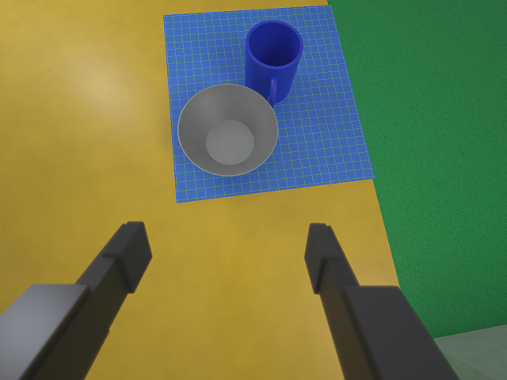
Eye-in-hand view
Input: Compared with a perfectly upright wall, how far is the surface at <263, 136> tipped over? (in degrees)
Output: 33
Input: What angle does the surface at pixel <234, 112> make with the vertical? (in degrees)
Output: 34
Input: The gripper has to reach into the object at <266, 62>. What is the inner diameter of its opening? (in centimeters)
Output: 8.0
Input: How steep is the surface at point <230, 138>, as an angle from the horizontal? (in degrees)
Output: 0
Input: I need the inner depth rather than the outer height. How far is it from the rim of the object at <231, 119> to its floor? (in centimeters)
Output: 5.3
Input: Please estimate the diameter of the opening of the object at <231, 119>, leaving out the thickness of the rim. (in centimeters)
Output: 15.3
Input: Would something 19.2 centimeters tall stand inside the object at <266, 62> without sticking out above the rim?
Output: No.
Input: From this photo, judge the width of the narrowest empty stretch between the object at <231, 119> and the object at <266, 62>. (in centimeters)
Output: 0.5
